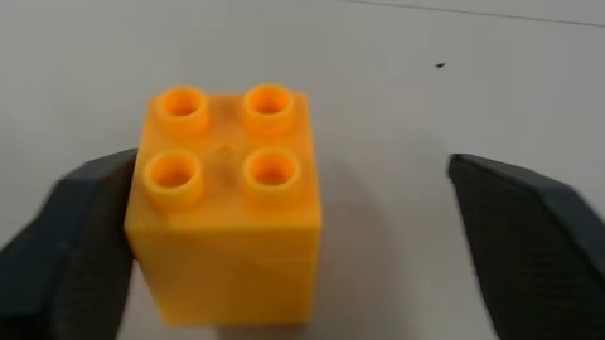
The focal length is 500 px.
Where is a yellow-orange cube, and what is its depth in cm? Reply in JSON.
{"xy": [227, 204], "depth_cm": 7.9}
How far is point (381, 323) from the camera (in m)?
0.099
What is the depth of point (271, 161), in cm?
8.1
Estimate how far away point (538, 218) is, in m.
0.071
